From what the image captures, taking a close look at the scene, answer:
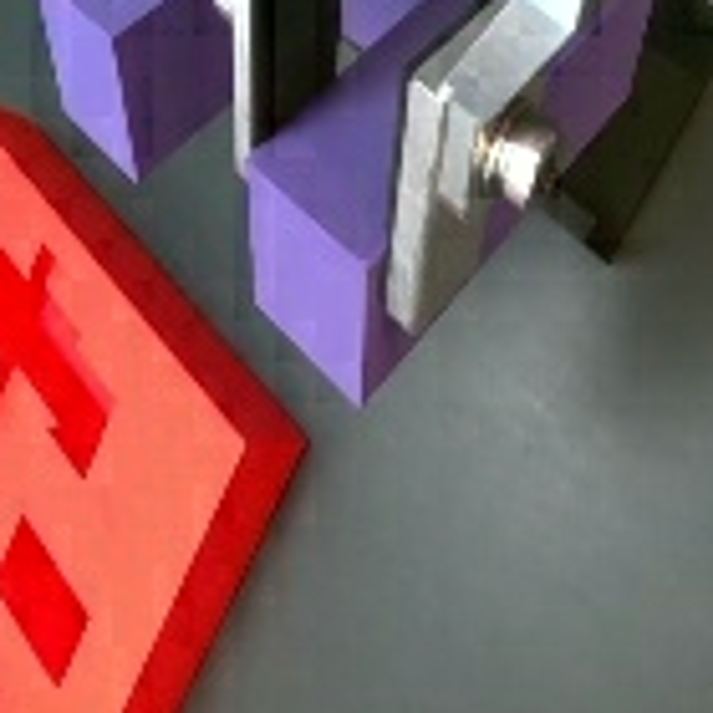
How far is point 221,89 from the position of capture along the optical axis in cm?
20.7

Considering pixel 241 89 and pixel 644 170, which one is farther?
pixel 644 170

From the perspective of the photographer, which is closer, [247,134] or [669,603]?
[247,134]

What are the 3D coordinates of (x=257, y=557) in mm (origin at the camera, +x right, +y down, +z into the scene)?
(-47, 71, 372)

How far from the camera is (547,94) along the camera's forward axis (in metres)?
0.17

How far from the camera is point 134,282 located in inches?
14.34

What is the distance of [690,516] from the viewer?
0.29 m

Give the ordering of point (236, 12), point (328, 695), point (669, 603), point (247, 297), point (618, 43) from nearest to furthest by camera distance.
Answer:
1. point (236, 12)
2. point (618, 43)
3. point (669, 603)
4. point (328, 695)
5. point (247, 297)

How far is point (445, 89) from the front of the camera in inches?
4.64

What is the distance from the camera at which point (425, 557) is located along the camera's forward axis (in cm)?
33.6

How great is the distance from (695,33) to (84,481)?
279 mm

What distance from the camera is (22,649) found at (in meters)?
0.36

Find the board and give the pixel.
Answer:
(12, 501)

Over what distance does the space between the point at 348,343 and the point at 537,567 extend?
188 mm

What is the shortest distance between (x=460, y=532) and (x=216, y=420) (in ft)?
0.34

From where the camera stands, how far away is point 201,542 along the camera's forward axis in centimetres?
32.2

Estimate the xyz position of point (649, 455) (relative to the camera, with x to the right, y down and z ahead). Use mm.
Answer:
(107, 27, 299)

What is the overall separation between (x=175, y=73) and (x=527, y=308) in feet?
0.57
